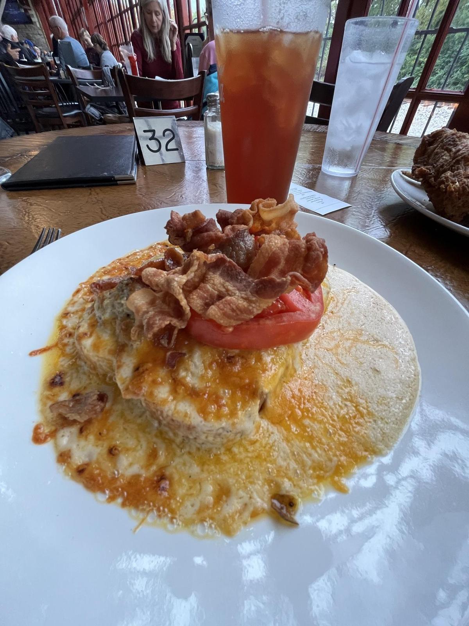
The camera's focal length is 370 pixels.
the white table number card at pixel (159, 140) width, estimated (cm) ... 7
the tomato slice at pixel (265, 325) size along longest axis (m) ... 0.07
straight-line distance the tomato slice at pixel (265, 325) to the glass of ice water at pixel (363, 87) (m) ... 0.36
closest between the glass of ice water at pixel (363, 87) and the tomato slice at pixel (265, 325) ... tomato slice
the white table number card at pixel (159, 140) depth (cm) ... 48
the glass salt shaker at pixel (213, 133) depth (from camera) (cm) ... 45
